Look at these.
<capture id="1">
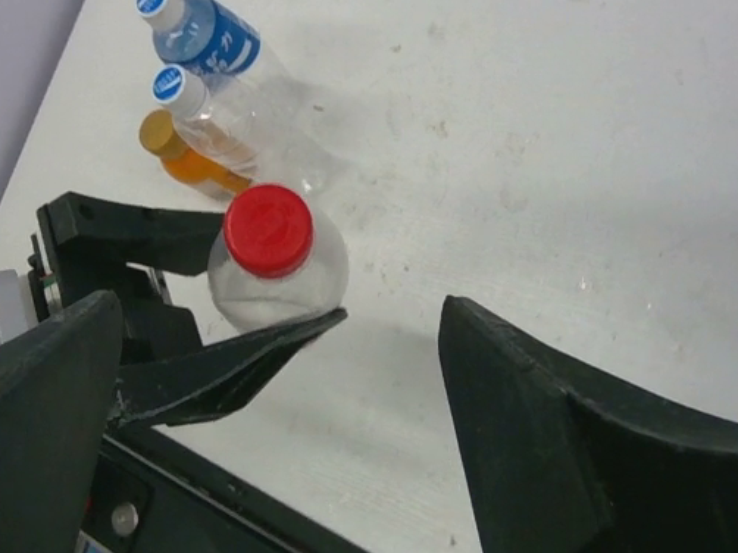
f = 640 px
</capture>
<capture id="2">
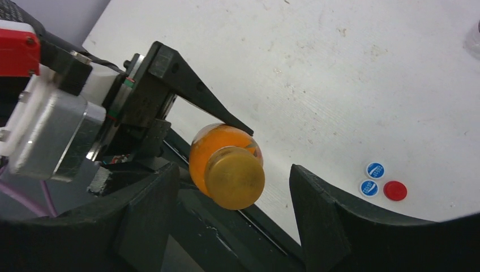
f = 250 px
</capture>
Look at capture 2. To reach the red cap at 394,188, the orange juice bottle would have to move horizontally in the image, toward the right.
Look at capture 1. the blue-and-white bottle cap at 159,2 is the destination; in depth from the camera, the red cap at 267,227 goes farther
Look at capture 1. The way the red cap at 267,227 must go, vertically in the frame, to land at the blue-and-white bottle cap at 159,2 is up.
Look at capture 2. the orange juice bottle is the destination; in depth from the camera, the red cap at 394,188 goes closer
